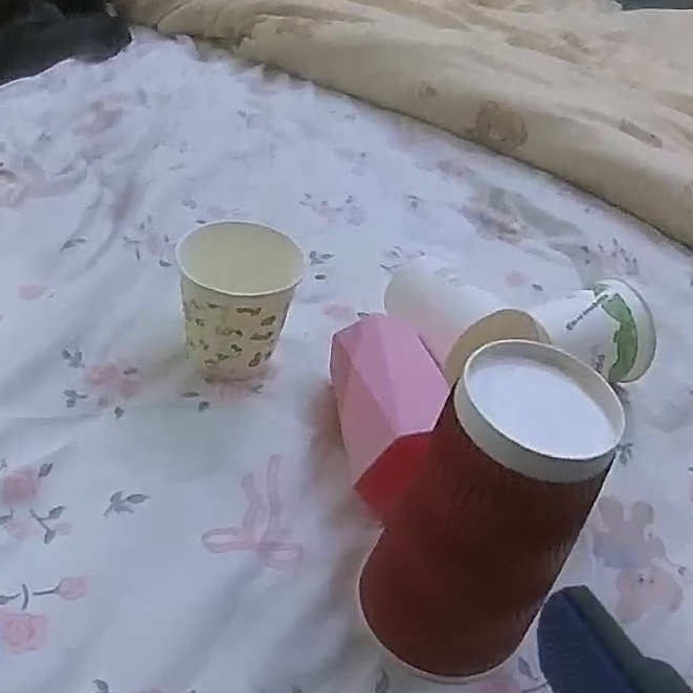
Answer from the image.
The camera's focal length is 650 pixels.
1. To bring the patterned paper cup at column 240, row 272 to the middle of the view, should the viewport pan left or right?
Left
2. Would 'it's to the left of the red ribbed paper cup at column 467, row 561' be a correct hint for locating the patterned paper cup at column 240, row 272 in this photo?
Yes
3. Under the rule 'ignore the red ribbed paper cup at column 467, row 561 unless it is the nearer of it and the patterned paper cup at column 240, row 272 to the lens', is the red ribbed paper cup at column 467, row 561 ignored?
No
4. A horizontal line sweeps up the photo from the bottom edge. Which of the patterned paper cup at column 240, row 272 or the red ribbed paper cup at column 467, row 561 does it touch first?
The red ribbed paper cup
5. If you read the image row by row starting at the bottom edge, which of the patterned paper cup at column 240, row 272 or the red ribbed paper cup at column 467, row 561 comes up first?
The red ribbed paper cup
